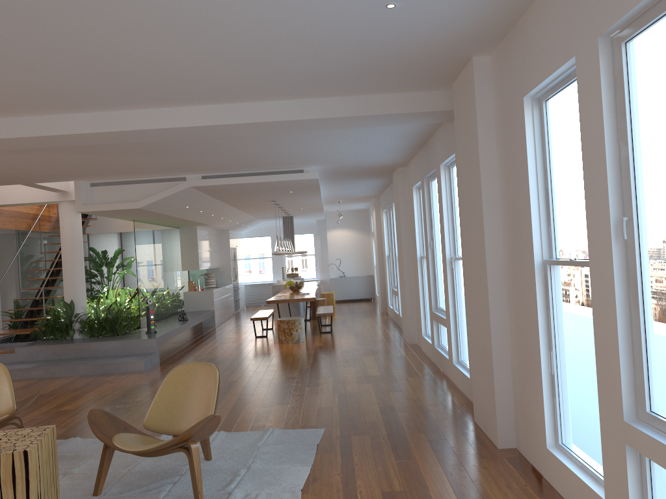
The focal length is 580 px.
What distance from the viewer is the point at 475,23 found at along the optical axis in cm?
348

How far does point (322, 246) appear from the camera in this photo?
17.9 metres

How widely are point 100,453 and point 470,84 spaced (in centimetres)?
400

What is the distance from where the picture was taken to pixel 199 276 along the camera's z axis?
14.1 metres

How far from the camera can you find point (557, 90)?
10.6 feet

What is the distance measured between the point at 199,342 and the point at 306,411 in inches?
220

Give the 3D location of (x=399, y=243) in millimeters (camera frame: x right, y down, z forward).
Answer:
(1059, -88, 9166)

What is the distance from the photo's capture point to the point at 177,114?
4.94 metres

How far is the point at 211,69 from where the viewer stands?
13.2 ft

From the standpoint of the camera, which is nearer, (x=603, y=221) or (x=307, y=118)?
(x=603, y=221)

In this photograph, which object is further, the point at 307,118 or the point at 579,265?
the point at 307,118

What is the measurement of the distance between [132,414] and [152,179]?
3701 mm

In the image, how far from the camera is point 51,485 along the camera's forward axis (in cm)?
340

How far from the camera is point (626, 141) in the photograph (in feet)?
8.04

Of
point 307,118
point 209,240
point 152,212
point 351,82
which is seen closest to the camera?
point 351,82

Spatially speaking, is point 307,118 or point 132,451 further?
point 307,118

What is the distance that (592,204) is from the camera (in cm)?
267

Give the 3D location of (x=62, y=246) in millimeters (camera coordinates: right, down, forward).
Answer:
(-4337, -47, 9235)

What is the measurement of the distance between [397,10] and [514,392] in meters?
2.64

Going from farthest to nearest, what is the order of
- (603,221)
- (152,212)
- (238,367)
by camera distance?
1. (152,212)
2. (238,367)
3. (603,221)

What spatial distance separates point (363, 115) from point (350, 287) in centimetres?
1230

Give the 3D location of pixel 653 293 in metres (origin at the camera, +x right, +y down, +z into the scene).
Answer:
(1.31, 0.18, 2.35)

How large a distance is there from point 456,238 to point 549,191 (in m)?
2.67
